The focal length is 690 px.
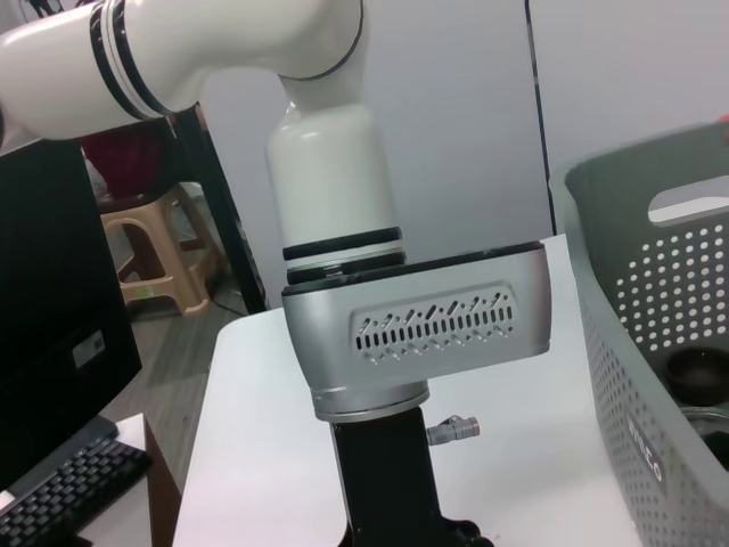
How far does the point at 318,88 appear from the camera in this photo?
0.34 meters

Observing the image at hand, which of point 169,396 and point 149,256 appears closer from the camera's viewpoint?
point 169,396

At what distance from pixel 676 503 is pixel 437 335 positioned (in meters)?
0.13

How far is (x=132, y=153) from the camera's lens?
7.457 feet

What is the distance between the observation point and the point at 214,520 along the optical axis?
0.52 meters

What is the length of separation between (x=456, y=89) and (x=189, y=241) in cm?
205.3

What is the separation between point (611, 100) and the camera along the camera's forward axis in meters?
0.82

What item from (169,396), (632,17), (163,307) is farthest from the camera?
(163,307)

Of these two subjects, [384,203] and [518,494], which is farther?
[518,494]

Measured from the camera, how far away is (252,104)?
0.78 m

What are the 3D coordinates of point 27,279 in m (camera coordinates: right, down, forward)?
(-0.377, 0.002, 0.765)

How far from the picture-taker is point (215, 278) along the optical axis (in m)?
2.62

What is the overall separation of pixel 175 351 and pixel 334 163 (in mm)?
2019

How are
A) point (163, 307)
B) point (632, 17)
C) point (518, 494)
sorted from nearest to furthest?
point (518, 494), point (632, 17), point (163, 307)

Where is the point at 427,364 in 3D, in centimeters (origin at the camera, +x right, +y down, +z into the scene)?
(2.5, 3.8, 30.8)

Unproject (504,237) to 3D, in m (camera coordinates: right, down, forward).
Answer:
(0.173, -0.053, 0.900)

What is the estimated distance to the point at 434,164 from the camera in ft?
2.77

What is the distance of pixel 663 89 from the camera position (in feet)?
2.66

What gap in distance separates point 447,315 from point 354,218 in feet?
0.22

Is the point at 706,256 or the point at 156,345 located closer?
the point at 706,256

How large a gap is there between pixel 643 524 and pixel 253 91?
58.8 cm

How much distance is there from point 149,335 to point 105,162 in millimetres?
595

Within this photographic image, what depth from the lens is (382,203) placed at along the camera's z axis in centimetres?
34.2
